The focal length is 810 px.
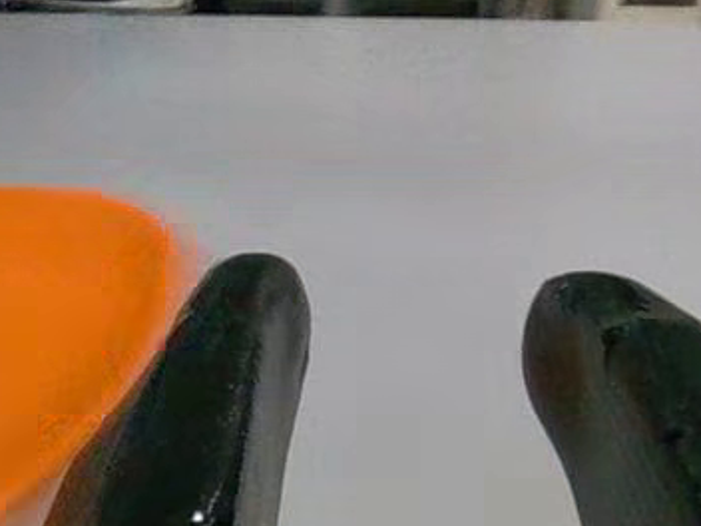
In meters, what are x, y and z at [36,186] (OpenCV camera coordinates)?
(-0.135, -0.033, 0.348)

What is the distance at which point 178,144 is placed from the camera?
404 millimetres

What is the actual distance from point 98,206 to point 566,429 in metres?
0.24

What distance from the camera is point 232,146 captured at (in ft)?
1.32

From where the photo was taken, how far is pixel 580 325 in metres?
0.09

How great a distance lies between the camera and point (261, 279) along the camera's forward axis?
3.66 inches

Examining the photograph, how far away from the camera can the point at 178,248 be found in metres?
0.29

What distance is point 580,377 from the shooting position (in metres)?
0.09

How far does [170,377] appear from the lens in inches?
2.83

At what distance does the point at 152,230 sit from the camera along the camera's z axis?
0.28 metres

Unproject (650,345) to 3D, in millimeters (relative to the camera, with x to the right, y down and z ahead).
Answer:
(28, 8, 76)

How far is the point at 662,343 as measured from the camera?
3.00 inches

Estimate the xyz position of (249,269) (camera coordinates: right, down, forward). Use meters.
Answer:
(-0.012, 0.001, 0.095)
